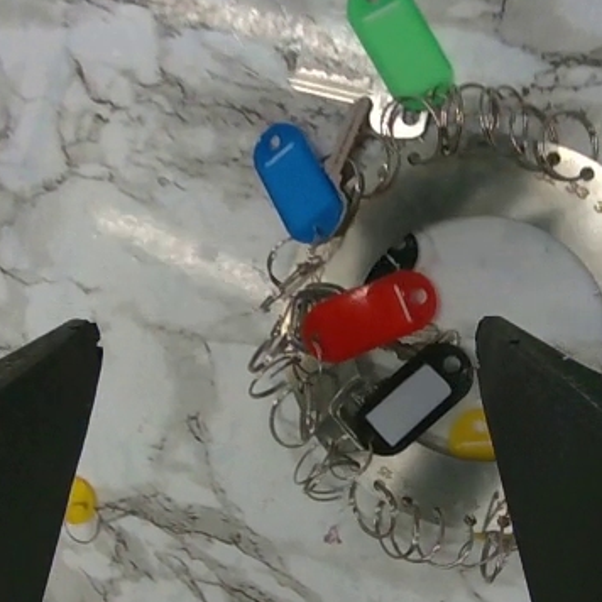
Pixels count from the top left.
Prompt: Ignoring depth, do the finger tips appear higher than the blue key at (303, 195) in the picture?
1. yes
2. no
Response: 2.

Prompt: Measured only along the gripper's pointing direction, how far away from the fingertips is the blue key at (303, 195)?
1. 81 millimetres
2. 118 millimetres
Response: 1.

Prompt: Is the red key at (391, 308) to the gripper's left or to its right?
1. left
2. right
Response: 2.

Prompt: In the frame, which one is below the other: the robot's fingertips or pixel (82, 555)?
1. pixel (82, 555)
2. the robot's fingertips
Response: 1.

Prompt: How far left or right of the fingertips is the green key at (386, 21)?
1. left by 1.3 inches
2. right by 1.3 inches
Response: 2.

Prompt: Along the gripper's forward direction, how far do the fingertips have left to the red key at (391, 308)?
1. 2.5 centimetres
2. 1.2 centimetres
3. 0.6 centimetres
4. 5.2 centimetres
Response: 4.

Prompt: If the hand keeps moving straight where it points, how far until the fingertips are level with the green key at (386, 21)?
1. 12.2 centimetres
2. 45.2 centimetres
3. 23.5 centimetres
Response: 1.

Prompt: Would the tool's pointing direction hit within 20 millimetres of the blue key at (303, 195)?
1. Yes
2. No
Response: 2.

